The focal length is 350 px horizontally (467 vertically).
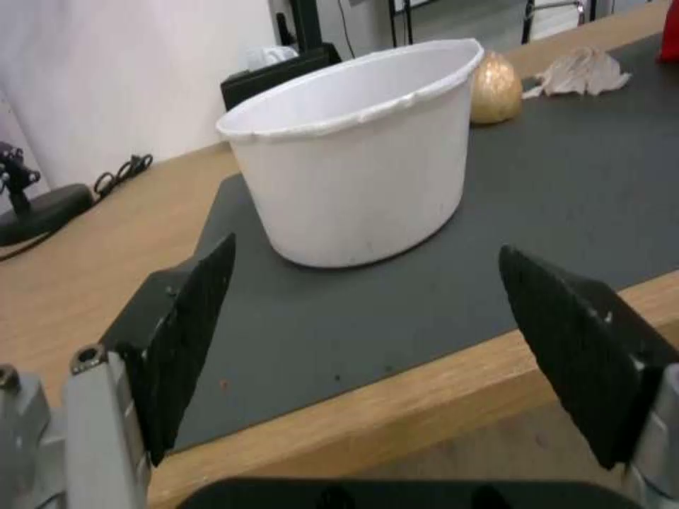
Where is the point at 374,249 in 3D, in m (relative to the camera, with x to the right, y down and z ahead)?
(0.026, -0.003, 0.252)

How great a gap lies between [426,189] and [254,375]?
148 millimetres

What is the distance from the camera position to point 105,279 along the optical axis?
14.35 inches

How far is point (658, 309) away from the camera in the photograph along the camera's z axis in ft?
0.58

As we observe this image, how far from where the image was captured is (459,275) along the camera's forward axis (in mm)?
230

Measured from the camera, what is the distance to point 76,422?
0.205 ft

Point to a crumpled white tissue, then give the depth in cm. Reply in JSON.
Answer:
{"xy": [581, 71], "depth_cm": 44.2}

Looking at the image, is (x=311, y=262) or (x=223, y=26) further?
(x=223, y=26)

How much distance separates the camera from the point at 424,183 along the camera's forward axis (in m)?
0.24

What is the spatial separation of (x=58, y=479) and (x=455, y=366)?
0.536ft

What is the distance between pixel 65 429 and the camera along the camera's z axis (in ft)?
0.20

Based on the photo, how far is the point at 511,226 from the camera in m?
0.26

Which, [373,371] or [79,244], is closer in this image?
[373,371]

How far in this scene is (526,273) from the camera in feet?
0.35

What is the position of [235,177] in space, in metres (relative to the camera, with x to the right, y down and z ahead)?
(-0.155, -0.086, 0.517)

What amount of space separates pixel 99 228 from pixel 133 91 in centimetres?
31.0

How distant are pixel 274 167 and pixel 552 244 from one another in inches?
7.53

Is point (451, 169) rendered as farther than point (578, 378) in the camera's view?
Yes

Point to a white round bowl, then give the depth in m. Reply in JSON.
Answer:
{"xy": [360, 151], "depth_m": 0.213}
